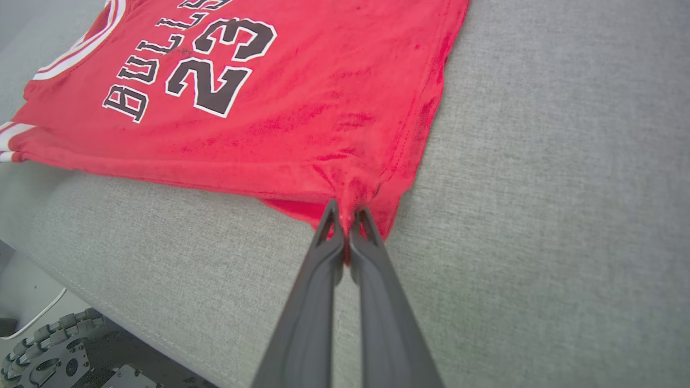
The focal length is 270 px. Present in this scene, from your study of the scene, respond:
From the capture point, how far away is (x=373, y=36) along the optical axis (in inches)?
7.36

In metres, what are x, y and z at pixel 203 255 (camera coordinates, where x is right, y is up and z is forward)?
(-0.091, -0.041, 0.171)

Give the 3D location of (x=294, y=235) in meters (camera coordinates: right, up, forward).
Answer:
(-0.029, -0.026, 0.157)

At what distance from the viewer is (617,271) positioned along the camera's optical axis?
4.63 inches

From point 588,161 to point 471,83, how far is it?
7.7 cm

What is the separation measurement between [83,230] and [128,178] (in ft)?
0.200

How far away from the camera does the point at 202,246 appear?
17.2 cm

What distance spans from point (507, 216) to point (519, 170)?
27 mm

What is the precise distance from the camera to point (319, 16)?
20.7 cm

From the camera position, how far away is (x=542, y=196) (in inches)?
5.27

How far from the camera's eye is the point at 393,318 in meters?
0.059

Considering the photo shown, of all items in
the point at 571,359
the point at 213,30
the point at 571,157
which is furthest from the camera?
the point at 213,30

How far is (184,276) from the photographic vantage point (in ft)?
0.568

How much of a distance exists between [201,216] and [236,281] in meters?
0.051

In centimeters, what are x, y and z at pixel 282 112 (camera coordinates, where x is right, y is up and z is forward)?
(-4.1, 5.4, 18.0)

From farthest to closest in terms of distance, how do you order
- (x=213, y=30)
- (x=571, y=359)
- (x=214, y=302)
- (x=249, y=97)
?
1. (x=213, y=30)
2. (x=249, y=97)
3. (x=214, y=302)
4. (x=571, y=359)

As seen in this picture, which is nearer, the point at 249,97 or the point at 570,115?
the point at 570,115

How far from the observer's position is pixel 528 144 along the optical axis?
0.143 metres

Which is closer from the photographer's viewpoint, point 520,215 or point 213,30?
point 520,215

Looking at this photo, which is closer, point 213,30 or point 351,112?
point 351,112

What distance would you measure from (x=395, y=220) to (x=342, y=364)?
79 mm

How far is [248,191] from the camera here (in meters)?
0.166

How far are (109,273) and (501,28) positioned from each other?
0.332 meters
